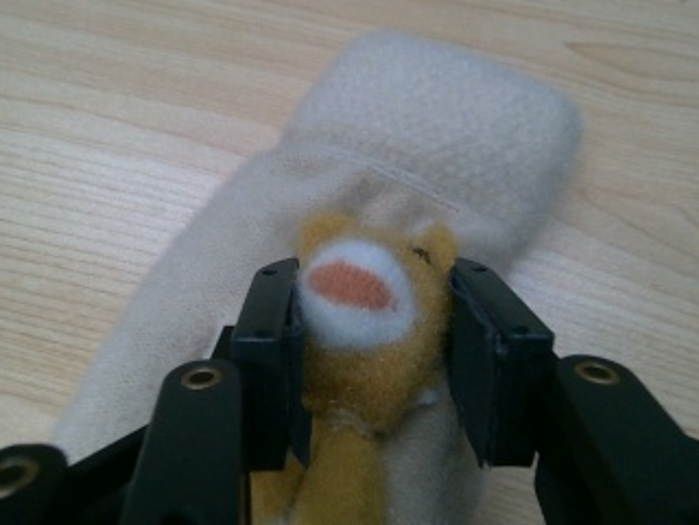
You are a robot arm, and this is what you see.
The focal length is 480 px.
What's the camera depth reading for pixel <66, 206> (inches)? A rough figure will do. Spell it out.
five inches
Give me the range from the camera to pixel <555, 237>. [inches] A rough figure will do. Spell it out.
five inches
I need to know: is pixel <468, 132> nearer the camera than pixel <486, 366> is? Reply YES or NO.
NO
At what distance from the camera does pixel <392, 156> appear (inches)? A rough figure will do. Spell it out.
five inches
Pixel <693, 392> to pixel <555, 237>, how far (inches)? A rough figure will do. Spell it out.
two inches
